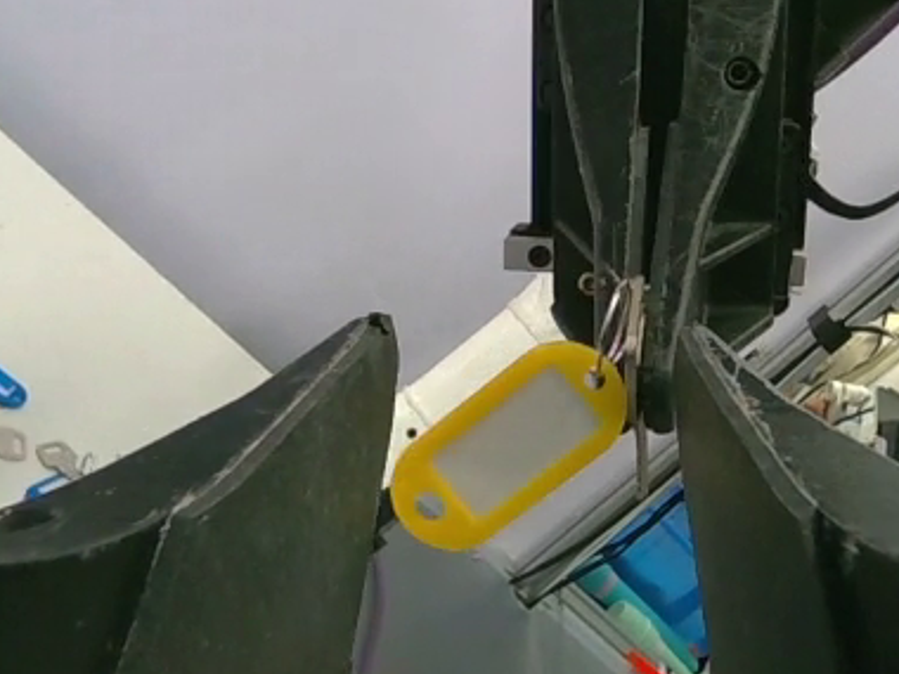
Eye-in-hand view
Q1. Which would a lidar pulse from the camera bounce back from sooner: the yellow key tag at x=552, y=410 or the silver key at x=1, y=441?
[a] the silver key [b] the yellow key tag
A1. b

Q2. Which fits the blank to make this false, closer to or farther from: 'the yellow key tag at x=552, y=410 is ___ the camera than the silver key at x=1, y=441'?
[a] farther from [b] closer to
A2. a

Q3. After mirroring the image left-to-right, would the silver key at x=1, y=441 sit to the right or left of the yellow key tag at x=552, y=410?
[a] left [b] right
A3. b

